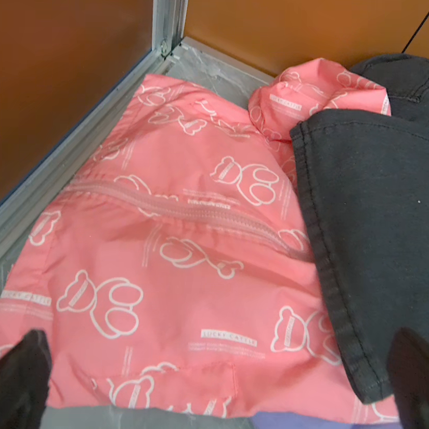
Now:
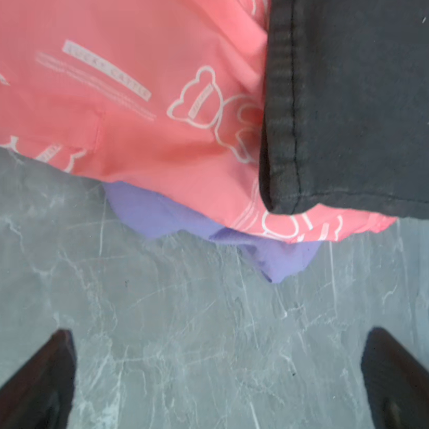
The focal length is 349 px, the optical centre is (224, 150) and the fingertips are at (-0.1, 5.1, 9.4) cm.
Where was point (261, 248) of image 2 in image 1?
out of view
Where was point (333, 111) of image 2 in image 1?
[379, 303]
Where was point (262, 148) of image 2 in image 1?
[339, 353]
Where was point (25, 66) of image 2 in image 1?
[184, 355]
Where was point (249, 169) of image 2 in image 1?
[342, 368]
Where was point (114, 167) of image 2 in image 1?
[251, 402]
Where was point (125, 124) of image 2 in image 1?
[248, 368]
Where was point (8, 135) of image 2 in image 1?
[185, 404]
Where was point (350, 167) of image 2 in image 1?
[414, 340]
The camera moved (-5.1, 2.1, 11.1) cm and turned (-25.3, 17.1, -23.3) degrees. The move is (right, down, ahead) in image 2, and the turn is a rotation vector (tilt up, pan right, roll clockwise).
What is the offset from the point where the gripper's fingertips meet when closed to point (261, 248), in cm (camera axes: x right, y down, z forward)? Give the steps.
Same point in image 1: out of view, so can't triangulate
Depth ~ 22.2 cm
Right of the camera ~ 2.4 cm
Down from the camera ~ 5.8 cm
From the fingertips = (right, down, depth) - fingertips = (2.4, 5.8, 22.2) - (-0.1, 5.1, 9.4) = (2.5, 0.7, 12.8) cm
Is that point where the fingertips would close? no
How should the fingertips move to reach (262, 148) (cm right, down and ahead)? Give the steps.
Same point in image 1: (339, 353)
Lens distortion: small, but non-square pixels can throw off triangulation
Depth ~ 17.2 cm
Right of the camera = (x - centre x) * depth / focal length = (262 - 224) * 17.2 / 349 = 1.9 cm
Down from the camera = (y - centre y) * depth / focal length = (148 - 150) * 17.2 / 349 = -0.1 cm
From the fingertips = (right, down, depth) - fingertips = (1.9, -0.1, 17.2) - (-0.1, 5.1, 9.4) = (2.0, -5.2, 7.8) cm
Is that point where the fingertips would close? no
